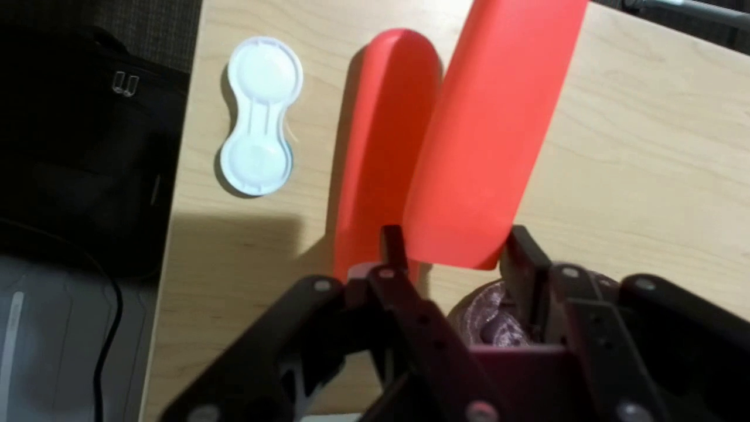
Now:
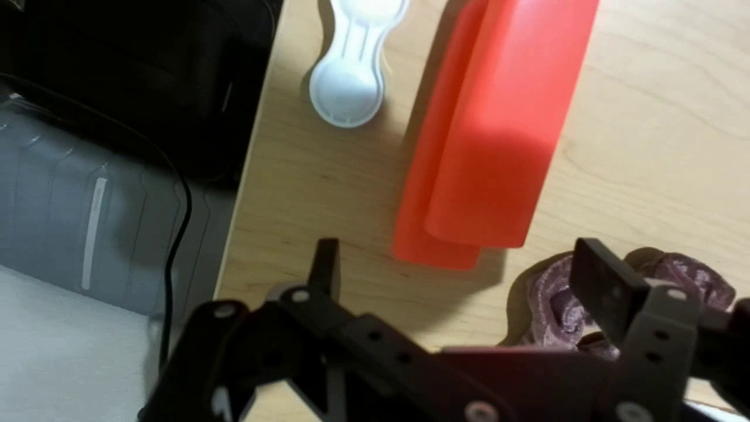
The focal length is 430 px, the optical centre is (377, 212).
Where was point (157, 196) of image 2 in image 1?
[84, 303]
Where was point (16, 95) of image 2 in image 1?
out of view
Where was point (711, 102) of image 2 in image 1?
[573, 136]
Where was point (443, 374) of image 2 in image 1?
on the gripper
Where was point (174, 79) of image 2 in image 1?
[98, 179]
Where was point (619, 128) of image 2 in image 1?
hidden
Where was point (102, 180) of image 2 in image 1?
[19, 295]
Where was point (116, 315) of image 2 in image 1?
out of view
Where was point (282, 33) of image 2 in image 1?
[190, 117]
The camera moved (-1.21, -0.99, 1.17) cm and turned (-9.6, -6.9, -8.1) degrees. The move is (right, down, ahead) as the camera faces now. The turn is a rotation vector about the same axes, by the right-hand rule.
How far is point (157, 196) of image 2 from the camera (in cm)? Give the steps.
In image 1: (84, 303)
Lens distortion: small
With the camera's turn undone = (84, 303) rotated by (9.6, 6.9, 8.1) degrees = (153, 191)
Shift in y = 191 − 196 = -5 px, too small to triangulate
Depth ≈ 81.7 cm
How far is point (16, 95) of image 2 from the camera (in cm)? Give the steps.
In image 1: out of view, so can't triangulate
Depth ≈ 73.6 cm
